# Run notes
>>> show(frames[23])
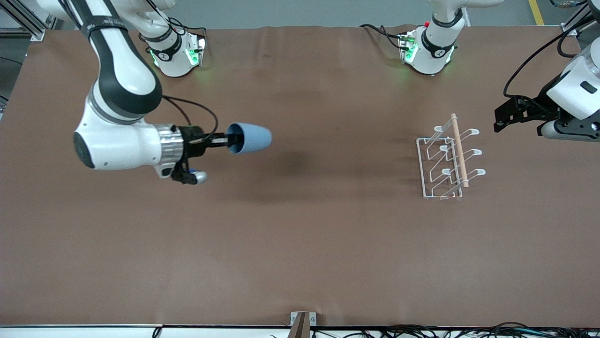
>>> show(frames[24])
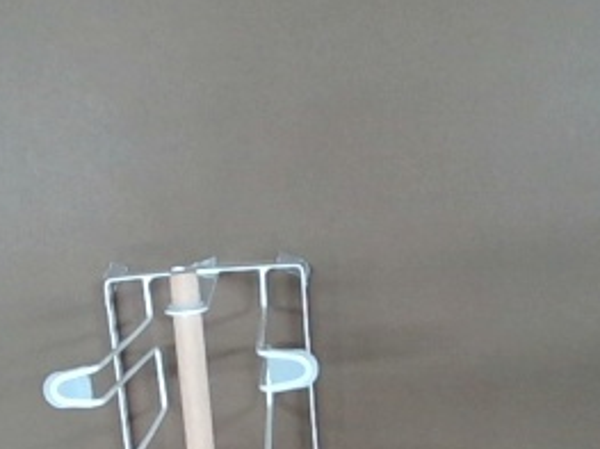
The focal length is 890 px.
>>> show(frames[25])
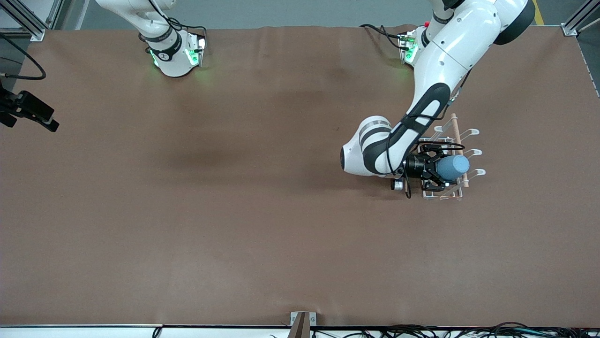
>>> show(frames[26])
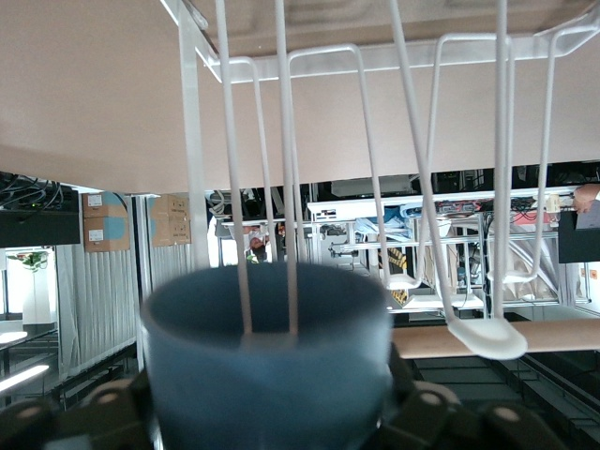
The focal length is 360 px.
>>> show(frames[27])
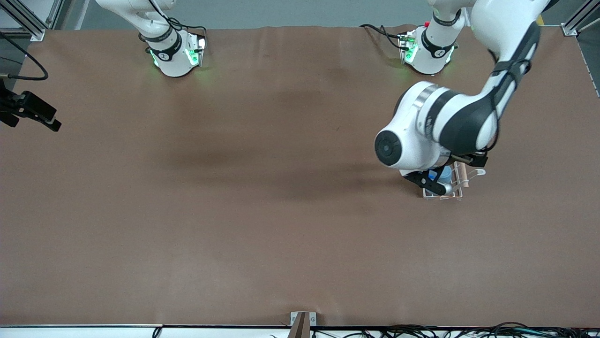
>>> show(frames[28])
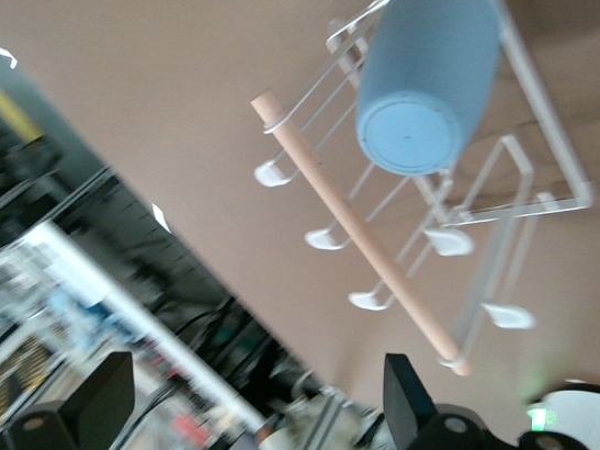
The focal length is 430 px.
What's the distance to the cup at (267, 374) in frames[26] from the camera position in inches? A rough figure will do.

3 inches or so.

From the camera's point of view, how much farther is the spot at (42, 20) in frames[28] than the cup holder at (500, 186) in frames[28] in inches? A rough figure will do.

Looks like 8 inches.

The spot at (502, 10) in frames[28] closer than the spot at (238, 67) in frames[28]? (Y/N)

Y

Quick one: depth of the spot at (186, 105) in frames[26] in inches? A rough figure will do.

7 inches.

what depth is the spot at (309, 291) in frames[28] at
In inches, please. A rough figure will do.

The camera is 30 inches from the spot at (309, 291) in frames[28].

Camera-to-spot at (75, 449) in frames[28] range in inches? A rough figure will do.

I'd estimate 4 inches.

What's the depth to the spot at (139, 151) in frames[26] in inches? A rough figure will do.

Estimated at 18 inches.

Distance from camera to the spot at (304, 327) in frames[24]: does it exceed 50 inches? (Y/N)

N

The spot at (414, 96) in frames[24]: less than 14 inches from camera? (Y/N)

N

